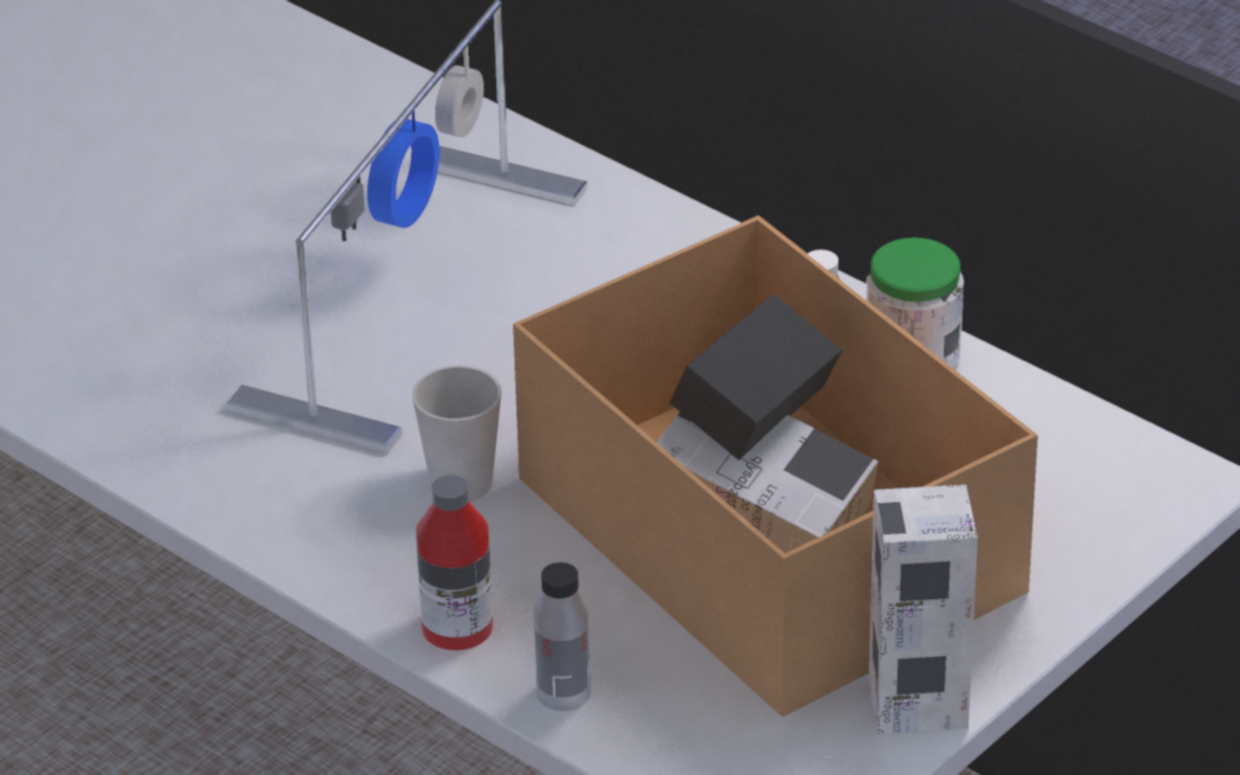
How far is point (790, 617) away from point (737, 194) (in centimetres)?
105.1

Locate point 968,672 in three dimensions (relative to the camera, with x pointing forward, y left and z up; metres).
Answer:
(3.374, -0.279, -0.228)

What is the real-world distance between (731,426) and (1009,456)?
24.1cm

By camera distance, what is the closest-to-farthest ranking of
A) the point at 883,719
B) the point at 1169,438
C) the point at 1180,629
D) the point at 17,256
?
the point at 883,719, the point at 1169,438, the point at 17,256, the point at 1180,629

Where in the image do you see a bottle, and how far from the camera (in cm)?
[562,640], 339.0 cm

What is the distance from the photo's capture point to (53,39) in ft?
13.87

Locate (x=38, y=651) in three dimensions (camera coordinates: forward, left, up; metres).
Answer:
(4.731, 0.653, -0.296)

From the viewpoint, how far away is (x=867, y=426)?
3656 mm

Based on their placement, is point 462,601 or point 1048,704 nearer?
point 462,601

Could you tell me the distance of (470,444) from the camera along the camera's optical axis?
359.9 cm

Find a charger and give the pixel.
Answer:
(348, 209)

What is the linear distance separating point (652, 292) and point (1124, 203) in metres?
0.56

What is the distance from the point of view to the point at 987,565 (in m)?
3.49

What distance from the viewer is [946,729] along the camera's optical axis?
11.192 ft

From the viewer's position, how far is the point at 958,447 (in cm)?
354.1

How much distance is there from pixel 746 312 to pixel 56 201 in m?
0.71

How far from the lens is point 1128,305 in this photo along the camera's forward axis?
4.04m

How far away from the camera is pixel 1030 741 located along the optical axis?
4.46m
